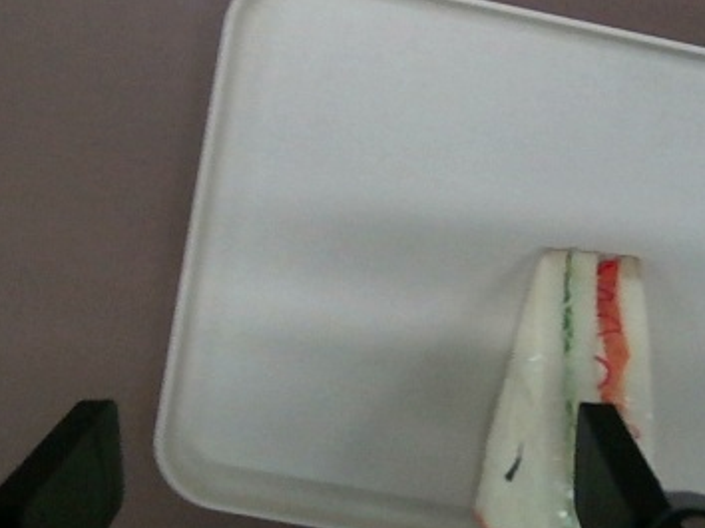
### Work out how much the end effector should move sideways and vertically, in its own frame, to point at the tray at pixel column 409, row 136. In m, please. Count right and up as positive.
[0.012, 0.033]

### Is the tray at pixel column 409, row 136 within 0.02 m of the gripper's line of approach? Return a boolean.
False

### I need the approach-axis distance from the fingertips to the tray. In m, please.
0.205

